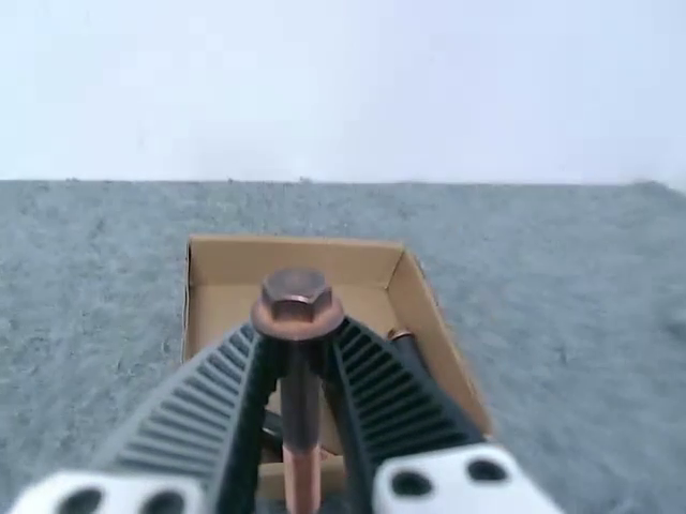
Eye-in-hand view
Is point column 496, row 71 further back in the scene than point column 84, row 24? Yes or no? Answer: yes
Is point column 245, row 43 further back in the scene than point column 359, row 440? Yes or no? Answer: yes
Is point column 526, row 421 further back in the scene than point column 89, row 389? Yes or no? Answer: yes
